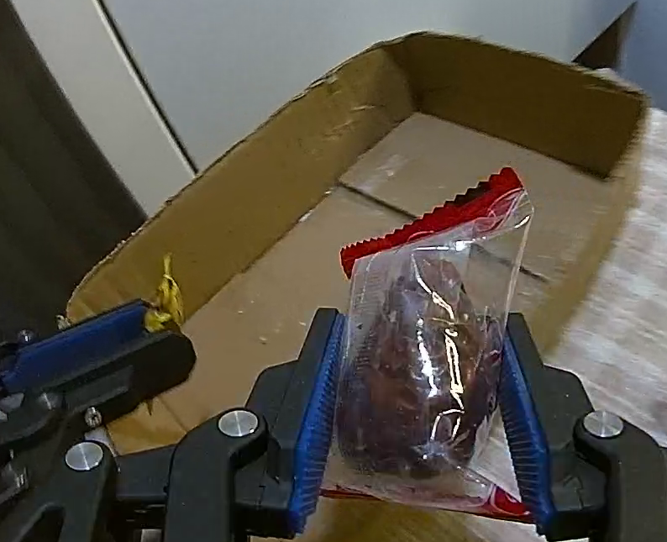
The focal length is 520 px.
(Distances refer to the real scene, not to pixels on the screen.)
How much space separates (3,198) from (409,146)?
1.010ft

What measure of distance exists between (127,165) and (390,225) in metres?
0.15

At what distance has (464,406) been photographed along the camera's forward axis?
0.10 m

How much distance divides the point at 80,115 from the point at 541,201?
24.1 centimetres

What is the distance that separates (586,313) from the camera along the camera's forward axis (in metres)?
0.21

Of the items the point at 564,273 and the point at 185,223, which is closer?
the point at 564,273

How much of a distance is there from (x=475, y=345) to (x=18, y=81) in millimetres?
355

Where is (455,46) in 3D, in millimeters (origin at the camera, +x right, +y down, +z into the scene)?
(68, -127, 268)

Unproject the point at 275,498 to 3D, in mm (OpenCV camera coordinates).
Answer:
(-9, 34, 72)

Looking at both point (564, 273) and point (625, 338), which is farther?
point (625, 338)

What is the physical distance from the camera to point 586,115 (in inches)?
8.98

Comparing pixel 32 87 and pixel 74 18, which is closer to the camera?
pixel 74 18

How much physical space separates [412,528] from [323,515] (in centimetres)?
3.6

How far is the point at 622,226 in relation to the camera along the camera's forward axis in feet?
0.74

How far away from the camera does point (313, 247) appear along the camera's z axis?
0.928 ft

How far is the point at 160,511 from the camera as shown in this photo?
7.2 cm

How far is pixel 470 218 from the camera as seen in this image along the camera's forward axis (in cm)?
11.2

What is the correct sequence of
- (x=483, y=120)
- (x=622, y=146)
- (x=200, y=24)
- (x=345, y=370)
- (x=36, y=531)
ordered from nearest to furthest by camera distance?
1. (x=36, y=531)
2. (x=345, y=370)
3. (x=622, y=146)
4. (x=200, y=24)
5. (x=483, y=120)

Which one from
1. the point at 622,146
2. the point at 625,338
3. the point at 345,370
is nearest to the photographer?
the point at 345,370

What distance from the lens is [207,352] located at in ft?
0.85

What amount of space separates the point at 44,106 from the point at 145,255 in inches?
6.91

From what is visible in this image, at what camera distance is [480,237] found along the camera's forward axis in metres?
0.11

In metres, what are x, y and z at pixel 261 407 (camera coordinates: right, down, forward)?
(-0.013, 0.024, 0.089)
